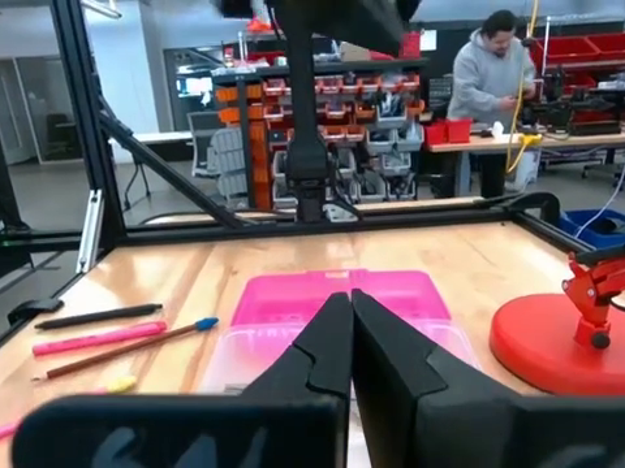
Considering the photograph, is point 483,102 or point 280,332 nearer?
point 280,332

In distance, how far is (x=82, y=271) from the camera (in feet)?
2.136

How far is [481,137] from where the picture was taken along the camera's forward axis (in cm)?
232.5

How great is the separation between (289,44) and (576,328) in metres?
0.529

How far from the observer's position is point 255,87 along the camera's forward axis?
2284 millimetres

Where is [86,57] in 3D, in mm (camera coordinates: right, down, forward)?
(-363, -283, 666)

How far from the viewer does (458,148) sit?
6.985ft

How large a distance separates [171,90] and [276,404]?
479.6cm

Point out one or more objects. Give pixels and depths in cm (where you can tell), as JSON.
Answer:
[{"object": "person", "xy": [491, 79]}, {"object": "workbench", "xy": [604, 138], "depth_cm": 221.3}]

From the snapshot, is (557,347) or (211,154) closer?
(557,347)

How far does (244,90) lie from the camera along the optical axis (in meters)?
2.303

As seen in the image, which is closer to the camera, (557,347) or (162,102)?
(557,347)

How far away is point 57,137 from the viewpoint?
4.429 meters

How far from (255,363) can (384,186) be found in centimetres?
194.7

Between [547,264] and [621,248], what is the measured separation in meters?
0.285

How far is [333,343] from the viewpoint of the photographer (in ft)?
0.244

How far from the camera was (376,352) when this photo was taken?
7.6 cm

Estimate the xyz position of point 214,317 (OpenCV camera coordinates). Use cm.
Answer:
(-11.3, 9.7, 48.3)
